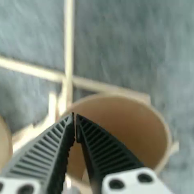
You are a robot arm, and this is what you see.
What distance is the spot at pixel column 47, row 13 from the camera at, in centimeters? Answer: roughly 13.6 cm
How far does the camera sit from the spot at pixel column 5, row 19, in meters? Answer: roughly 0.139 m
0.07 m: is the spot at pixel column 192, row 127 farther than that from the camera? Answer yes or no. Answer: yes
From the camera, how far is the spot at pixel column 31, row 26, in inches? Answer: roughly 5.5 in
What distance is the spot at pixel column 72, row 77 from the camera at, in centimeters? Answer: roughly 15.8 cm
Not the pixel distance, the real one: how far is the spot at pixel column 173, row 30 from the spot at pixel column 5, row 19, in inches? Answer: roughly 5.1 in
